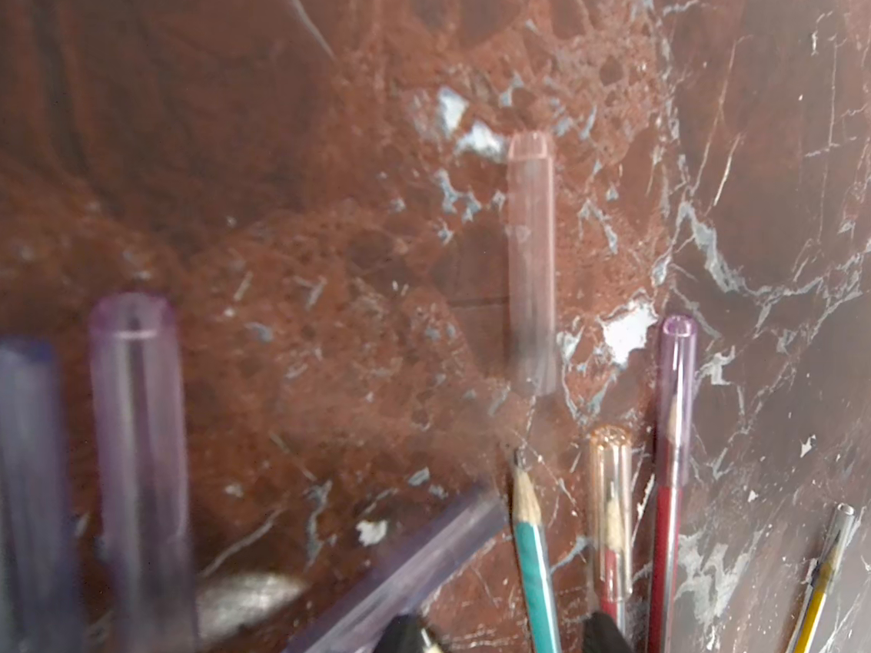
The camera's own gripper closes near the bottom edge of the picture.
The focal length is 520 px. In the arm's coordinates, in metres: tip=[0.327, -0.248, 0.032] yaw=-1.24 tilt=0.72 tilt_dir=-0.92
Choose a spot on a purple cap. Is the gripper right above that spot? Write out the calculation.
Purple cap: pixel (136, 343)
Going straight down, the gripper lands at: (437, 579)
Error right in the image ~ -0.045 m
Error up in the image ~ 0.057 m
Image right, in the arm's axes = (cos(yaw), sin(yaw)) = (cos(-1.24), sin(-1.24)) = (0.325, -0.946)
Image up, in the arm's axes = (-sin(yaw), cos(yaw)) = (0.946, 0.325)
Move = error right * image right + error up * image up = -0.045 * (0.325, -0.946) + 0.057 * (0.946, 0.325) = (0.039, 0.061) m
Target = tip + move = (0.327, -0.248) + (0.039, 0.061) = (0.366, -0.187) m
Distance to move = sqrt(0.039**2 + 0.061**2) = 0.072 m
Lined up (within 0.02 m)? 0.072 >= 0.02, so no
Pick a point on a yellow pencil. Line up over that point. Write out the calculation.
Yellow pencil: pixel (843, 518)
Going straight down, the gripper lands at: (437, 579)
Error right in the image ~ 0.261 m
Error up in the image ~ -0.087 m (measured parallel to the ground, though from here the point appears above the landing spot)
Image right, in the arm's axes = (cos(yaw), sin(yaw)) = (cos(-1.24), sin(-1.24)) = (0.325, -0.946)
Image up, in the arm's axes = (-sin(yaw), cos(yaw)) = (0.946, 0.325)
Move = error right * image right + error up * image up = 0.261 * (0.325, -0.946) + (-0.087) * (0.946, 0.325) = (0.003, -0.275) m
Target = tip + move = (0.327, -0.248) + (0.003, -0.275) = (0.330, -0.523) m
Distance to move = sqrt(0.003**2 + (-0.275)**2) = 0.275 m
Lined up to begin with (within 0.02 m)? 0.275 >= 0.02, so no
